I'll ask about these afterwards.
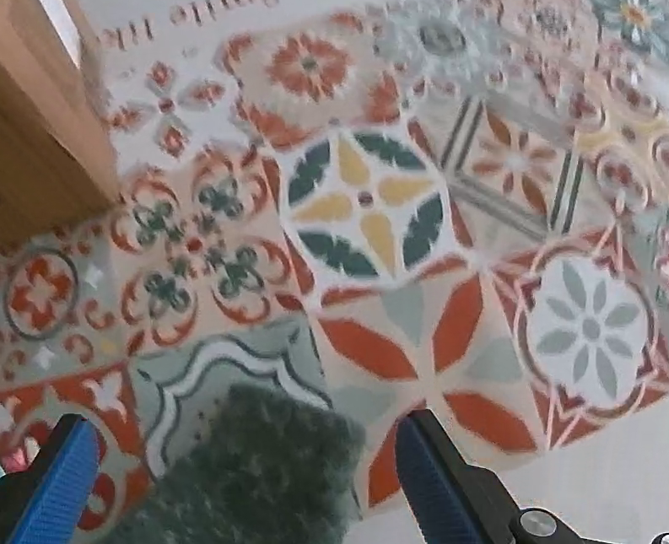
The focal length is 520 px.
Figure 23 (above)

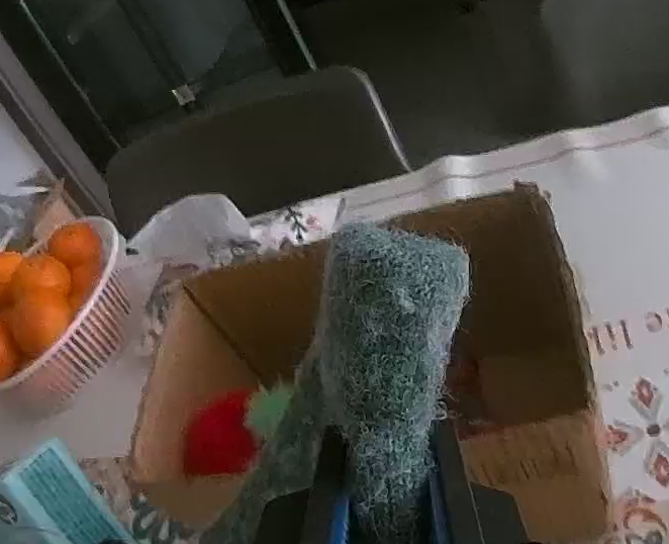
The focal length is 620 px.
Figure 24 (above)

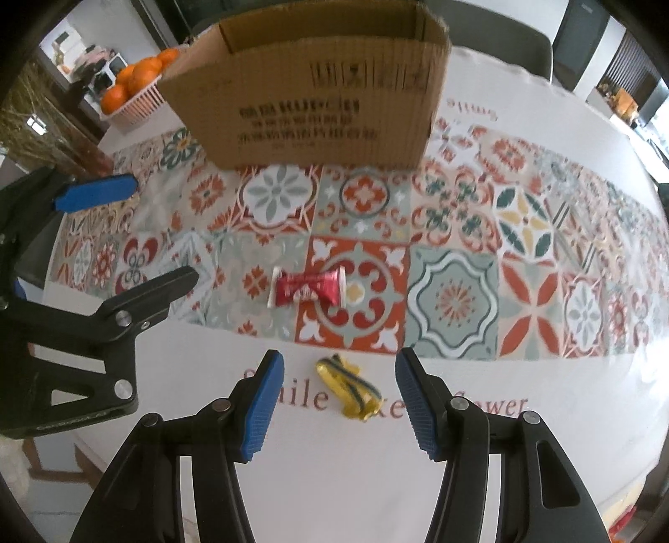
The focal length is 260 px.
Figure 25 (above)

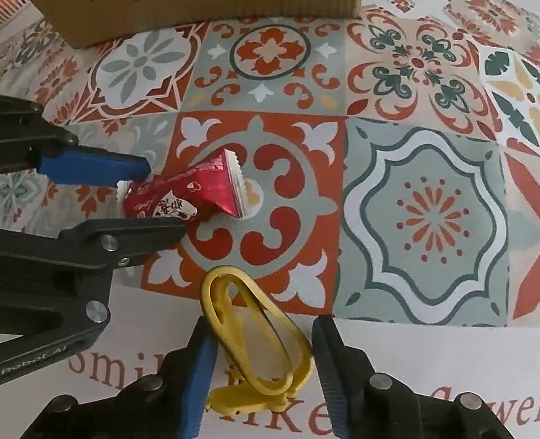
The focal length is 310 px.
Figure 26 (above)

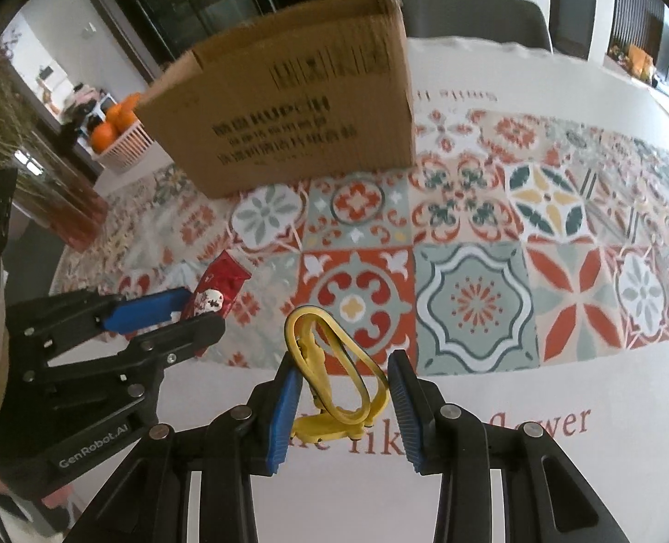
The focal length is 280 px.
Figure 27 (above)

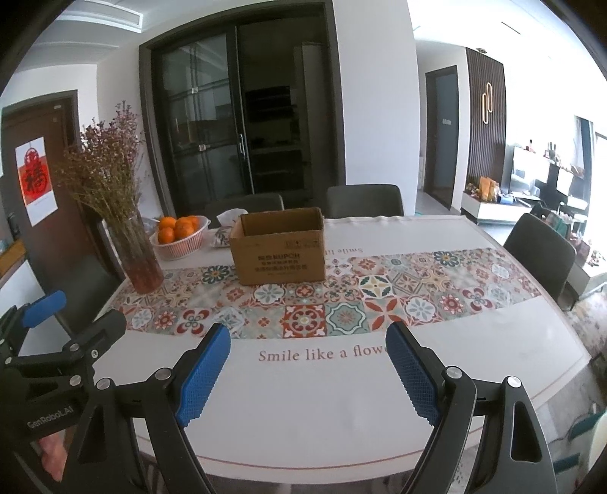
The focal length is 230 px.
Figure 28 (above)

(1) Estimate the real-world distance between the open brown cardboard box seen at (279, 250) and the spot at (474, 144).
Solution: 2916 millimetres.
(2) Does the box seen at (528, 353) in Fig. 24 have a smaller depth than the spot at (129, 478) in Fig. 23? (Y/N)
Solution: N.
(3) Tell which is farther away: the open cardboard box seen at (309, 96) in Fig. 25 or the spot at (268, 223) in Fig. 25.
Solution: The spot at (268, 223) in Fig. 25.
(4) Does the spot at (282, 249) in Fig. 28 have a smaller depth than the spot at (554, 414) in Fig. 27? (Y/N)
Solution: N.
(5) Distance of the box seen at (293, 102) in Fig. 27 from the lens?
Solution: 187 millimetres.
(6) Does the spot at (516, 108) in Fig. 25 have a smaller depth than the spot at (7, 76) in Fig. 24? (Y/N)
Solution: Y.
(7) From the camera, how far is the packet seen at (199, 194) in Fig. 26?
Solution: 131 millimetres.
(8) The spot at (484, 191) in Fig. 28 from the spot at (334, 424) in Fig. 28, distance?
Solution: 2904 millimetres.
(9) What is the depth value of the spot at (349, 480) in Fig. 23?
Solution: 187 millimetres.
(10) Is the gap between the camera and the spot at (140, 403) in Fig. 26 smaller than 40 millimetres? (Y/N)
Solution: N.
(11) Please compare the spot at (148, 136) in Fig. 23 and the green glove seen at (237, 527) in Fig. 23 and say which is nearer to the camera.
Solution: The green glove seen at (237, 527) in Fig. 23.
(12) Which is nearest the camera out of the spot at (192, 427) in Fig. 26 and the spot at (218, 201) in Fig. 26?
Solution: The spot at (192, 427) in Fig. 26.
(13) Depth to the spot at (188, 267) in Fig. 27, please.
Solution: 271 millimetres.
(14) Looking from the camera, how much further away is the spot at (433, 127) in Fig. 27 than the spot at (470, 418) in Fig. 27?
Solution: 203 millimetres.
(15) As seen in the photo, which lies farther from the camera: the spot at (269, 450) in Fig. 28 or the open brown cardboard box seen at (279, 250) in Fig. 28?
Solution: The open brown cardboard box seen at (279, 250) in Fig. 28.
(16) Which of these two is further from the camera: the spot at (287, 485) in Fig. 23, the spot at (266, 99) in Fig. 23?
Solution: The spot at (266, 99) in Fig. 23.
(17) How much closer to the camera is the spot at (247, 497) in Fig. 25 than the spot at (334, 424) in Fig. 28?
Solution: 120 millimetres.
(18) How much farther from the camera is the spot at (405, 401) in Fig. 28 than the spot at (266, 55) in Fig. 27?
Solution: 174 millimetres.
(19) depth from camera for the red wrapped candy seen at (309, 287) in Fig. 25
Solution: 208 millimetres.
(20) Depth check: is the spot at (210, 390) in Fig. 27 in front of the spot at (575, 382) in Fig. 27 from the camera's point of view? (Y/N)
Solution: N.
